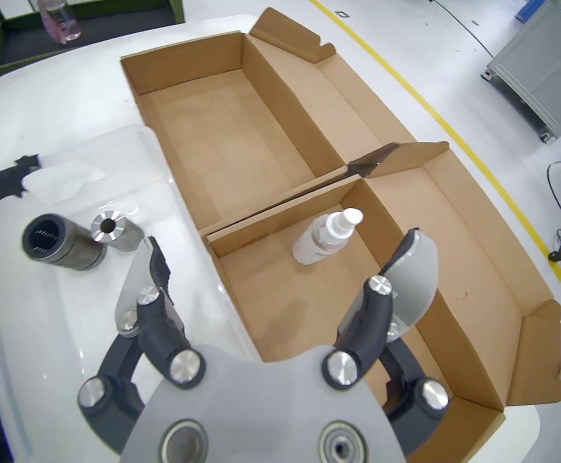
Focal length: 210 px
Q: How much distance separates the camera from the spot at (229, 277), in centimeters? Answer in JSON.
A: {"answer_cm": 27.2}
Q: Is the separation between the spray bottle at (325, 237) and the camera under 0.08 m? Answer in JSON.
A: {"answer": false}
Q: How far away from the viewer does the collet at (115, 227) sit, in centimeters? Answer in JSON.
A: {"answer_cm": 23.0}
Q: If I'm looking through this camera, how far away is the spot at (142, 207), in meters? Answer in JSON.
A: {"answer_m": 0.292}
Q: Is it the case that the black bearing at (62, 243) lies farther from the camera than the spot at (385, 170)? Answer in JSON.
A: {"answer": false}
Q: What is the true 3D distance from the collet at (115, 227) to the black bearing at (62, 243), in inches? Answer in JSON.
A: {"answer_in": 1.9}
